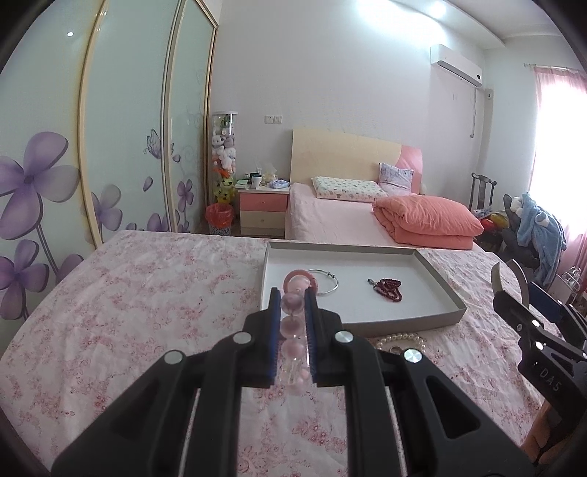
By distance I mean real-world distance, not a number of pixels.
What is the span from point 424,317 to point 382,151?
222.7cm

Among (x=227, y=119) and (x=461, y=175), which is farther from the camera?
(x=461, y=175)

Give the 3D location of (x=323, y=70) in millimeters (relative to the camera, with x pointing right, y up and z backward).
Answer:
(308, 1669, -1765)

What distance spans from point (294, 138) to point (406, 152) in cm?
121.8

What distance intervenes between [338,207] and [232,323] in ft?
4.937

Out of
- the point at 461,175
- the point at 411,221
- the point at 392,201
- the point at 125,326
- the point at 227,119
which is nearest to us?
the point at 125,326

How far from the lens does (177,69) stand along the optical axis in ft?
3.620

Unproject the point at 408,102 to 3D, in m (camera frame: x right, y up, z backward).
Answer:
(1.271, 1.505, -1.897)

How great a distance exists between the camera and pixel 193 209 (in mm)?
1911

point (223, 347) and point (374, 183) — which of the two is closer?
point (223, 347)

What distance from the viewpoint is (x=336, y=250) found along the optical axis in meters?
0.438

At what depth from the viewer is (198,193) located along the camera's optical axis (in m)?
2.022

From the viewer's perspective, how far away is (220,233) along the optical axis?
1.986 metres

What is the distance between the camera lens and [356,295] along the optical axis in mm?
348

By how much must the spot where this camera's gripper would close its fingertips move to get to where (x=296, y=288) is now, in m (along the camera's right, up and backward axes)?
(0.003, 0.002, -0.017)

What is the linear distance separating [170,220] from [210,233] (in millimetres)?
607

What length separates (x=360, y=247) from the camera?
0.440 meters

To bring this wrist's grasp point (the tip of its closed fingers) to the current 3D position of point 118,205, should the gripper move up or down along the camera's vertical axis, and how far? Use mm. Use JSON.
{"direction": "up", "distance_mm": 202}

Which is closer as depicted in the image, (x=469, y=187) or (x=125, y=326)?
(x=125, y=326)

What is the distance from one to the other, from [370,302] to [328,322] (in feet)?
0.906

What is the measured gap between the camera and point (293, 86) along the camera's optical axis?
6.020 feet

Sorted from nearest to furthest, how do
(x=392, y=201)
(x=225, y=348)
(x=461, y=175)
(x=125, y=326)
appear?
(x=225, y=348)
(x=125, y=326)
(x=392, y=201)
(x=461, y=175)

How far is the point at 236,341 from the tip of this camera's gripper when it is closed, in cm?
6.0

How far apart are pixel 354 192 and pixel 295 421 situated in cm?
182.8

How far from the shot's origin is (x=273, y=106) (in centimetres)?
192.1

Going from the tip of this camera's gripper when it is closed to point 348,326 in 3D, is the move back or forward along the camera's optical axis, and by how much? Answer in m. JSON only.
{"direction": "forward", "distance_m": 0.120}

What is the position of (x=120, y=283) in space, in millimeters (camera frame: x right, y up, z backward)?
(-306, -78, -308)
